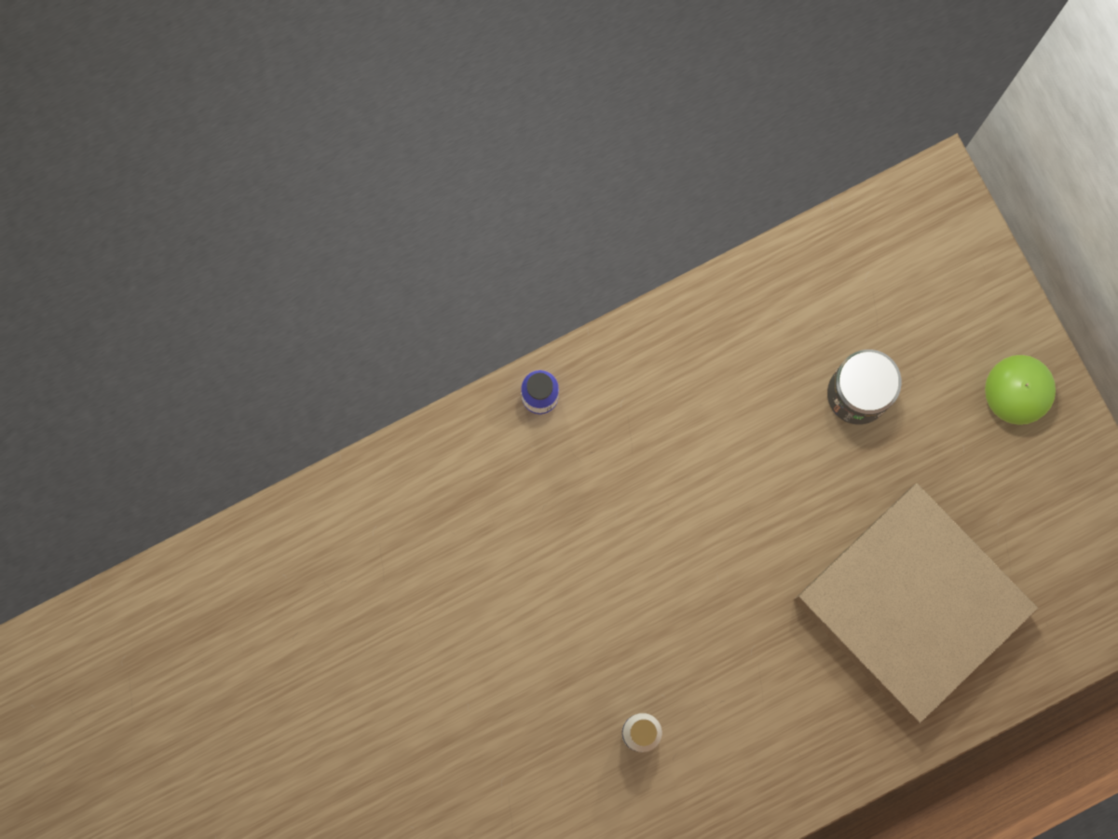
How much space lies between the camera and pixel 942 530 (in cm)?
301.3

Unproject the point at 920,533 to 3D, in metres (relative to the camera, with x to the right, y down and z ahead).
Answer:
(0.413, 0.130, 3.013)

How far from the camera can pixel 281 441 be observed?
153.36 inches

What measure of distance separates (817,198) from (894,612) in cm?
109.1

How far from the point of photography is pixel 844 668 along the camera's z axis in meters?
3.061

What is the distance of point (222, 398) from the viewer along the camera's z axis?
3.903 meters

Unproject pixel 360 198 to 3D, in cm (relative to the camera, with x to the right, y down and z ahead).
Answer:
(-29.7, -33.1, 394.1)

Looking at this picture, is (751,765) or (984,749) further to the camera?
(984,749)

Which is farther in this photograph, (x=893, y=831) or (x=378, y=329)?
(x=378, y=329)

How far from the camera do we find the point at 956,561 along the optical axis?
9.872 ft

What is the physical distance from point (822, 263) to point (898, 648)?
1.534ft

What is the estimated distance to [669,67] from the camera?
3967 mm

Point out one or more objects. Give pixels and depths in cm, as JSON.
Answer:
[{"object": "box", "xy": [916, 604], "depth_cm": 300.3}]

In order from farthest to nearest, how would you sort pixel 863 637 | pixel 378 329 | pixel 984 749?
pixel 378 329 > pixel 984 749 > pixel 863 637

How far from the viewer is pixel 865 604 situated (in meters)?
3.003

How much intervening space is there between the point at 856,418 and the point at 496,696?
527 mm

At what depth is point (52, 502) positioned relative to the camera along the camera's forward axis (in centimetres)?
388.3

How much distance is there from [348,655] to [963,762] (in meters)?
0.902
